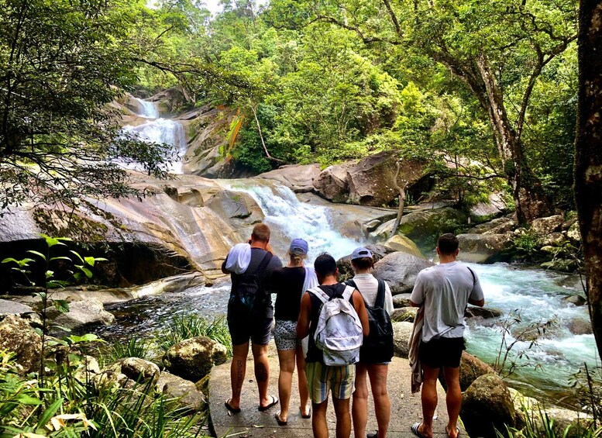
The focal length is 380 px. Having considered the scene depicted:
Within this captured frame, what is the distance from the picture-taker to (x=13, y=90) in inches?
172

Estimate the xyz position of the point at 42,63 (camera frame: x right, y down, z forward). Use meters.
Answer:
(-3.12, -1.88, 4.55)

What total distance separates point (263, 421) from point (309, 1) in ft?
56.0

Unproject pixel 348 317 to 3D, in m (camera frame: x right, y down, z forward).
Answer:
(0.36, 0.74, 2.86)

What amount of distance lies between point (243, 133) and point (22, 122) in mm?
21304

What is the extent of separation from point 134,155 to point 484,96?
1376 centimetres

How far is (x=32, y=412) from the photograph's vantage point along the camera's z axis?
2.28m

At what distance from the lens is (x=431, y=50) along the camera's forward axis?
13.8 meters

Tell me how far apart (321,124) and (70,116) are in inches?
665

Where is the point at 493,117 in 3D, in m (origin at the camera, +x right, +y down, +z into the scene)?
(7.19, -3.78, 14.05)

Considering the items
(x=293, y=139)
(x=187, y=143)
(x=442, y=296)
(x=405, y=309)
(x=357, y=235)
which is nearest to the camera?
(x=442, y=296)

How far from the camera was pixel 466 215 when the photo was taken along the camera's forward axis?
17.2 m

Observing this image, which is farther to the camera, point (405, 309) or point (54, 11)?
point (405, 309)

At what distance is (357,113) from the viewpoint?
2056 cm

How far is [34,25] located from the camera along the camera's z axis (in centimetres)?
447

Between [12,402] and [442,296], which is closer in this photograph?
[12,402]

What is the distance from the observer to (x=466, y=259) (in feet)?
44.0

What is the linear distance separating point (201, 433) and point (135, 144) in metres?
4.34

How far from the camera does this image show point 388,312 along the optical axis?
3148 mm

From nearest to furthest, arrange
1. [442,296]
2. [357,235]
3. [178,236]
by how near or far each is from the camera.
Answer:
[442,296]
[178,236]
[357,235]

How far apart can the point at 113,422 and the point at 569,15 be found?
1376cm

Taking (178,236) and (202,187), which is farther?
(202,187)

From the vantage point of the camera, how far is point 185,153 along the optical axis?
27609 mm
